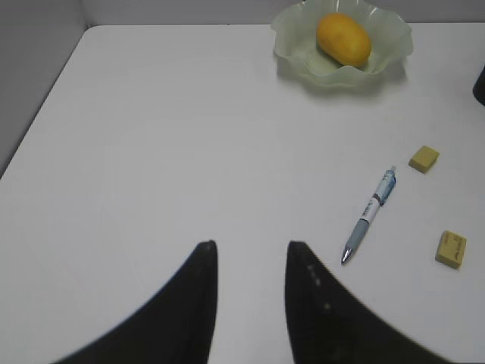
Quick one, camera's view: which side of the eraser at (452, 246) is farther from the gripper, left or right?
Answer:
right
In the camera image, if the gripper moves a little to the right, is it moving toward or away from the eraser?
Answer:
toward
